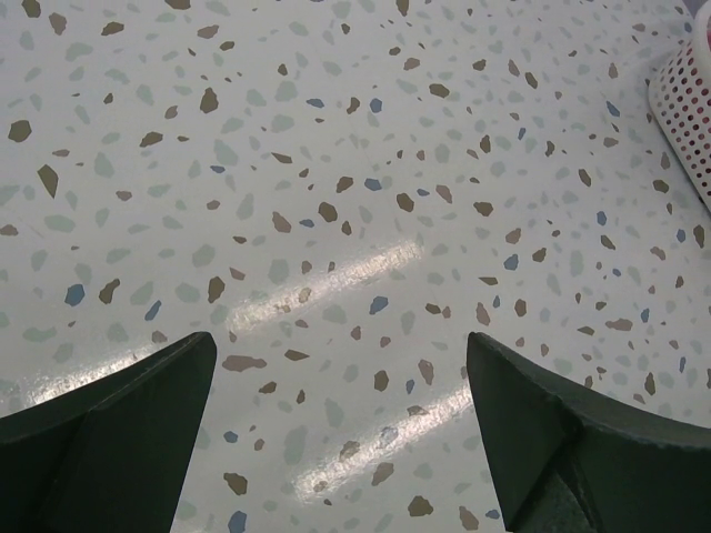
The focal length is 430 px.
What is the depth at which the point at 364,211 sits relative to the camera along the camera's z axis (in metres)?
0.37

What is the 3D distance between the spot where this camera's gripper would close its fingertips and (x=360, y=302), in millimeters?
205

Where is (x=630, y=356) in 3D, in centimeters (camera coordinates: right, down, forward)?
(25.1, 8.2, 40.2)

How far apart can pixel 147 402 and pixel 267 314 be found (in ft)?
0.77

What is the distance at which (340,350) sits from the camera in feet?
1.11

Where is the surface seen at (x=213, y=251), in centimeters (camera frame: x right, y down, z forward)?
(-11.5, -1.4, 33.5)

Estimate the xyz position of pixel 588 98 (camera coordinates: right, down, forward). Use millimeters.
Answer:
(249, -190, 473)

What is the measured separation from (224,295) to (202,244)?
4.4 centimetres

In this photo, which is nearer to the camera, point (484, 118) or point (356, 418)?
point (356, 418)

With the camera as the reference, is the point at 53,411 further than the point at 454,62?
No

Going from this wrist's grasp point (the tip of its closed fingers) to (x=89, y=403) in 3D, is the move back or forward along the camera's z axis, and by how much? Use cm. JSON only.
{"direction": "back", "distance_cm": 6.4}

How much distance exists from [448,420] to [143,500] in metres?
0.28

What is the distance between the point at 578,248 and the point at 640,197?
0.356 ft

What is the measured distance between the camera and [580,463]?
0.07 metres

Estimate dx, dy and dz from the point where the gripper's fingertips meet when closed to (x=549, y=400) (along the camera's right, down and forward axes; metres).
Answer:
(0.046, 0.002, -0.062)

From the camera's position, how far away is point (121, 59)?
1.165ft

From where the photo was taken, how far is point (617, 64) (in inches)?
19.60

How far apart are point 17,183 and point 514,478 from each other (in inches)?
14.73

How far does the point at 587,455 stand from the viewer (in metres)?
0.07

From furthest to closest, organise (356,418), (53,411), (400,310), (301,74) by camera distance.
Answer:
1. (301,74)
2. (400,310)
3. (356,418)
4. (53,411)

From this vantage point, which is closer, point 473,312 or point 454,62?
point 473,312

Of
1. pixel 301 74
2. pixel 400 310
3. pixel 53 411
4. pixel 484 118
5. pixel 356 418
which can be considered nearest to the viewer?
pixel 53 411

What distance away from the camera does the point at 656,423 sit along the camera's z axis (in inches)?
2.95

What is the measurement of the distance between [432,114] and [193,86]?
0.713 feet

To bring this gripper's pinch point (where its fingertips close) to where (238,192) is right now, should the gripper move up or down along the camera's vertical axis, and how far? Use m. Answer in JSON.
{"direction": "up", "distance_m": 0.087}

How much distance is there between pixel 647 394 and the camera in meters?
0.40

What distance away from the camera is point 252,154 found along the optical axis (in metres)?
0.36
